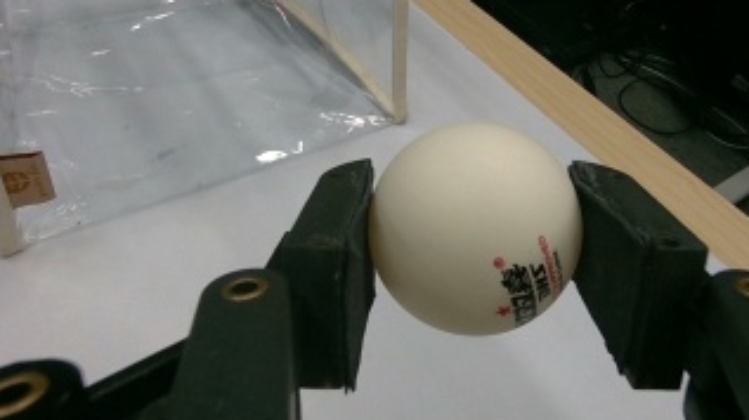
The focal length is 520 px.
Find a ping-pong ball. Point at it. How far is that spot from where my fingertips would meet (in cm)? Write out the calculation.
Where the fingertips would meet: pixel (469, 201), depth: about 11.2 cm
Ping-pong ball: pixel (476, 218), depth: about 8.1 cm
Ahead = object depth - fingertip depth = 8.1 - 11.2 = -3.1 cm
Right of the fingertips: about -0.1 cm
Down from the fingertips: about 0.1 cm
Straight-line distance = sqrt(ahead^2 + right^2 + down^2) = sqrt((-3.1)^2 + (-0.1)^2 + 0.1^2) = 3.1 cm
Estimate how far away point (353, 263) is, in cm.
7.5
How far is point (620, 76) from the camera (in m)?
1.727
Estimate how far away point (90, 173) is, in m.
0.296
